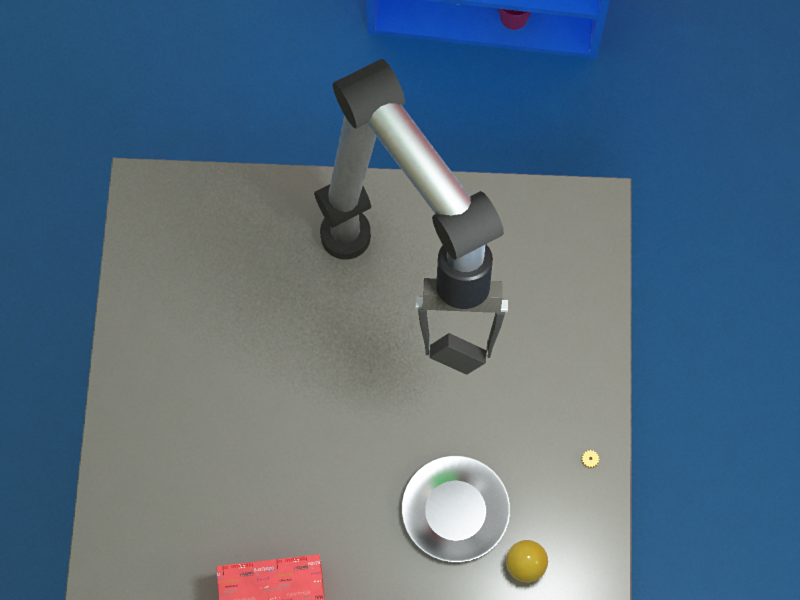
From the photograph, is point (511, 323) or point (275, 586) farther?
point (511, 323)

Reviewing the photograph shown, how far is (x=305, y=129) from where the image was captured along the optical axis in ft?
12.593

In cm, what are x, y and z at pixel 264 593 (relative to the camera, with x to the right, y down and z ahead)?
(-21.1, 45.7, 270.0)

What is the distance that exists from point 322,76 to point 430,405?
123.8cm

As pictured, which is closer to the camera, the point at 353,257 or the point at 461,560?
the point at 461,560

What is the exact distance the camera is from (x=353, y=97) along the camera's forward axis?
7.175ft

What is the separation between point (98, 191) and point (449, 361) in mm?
1507

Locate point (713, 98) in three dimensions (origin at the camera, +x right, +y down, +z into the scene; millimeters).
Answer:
(698, -449, 3862)

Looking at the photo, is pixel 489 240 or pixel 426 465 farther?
pixel 426 465

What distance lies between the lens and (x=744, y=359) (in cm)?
366.1

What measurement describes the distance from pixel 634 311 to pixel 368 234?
954 mm

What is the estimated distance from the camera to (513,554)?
2728 millimetres

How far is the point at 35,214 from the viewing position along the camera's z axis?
12.376ft

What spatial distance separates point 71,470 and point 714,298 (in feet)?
4.599

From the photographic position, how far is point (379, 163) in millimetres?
3811

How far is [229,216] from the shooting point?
2.978m

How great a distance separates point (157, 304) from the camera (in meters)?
2.926
